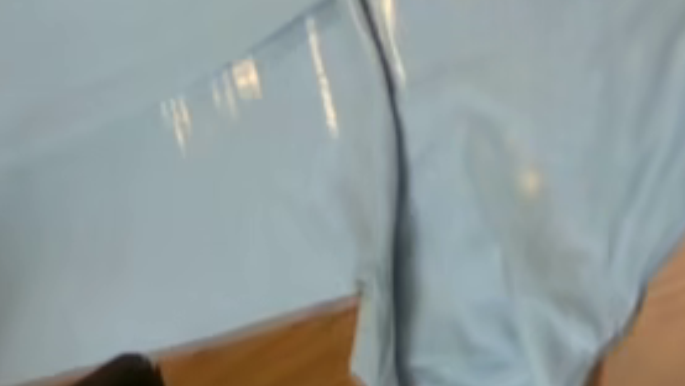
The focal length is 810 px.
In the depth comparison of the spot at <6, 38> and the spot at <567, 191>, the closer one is the spot at <567, 191>.
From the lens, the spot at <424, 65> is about 0.492 m away.
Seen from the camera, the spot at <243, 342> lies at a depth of 0.546 m.
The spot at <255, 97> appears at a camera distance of 0.554 m.
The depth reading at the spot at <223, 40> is 0.571 m.
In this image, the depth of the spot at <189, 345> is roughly 0.568 m.
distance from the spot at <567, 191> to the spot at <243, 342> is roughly 0.236 m
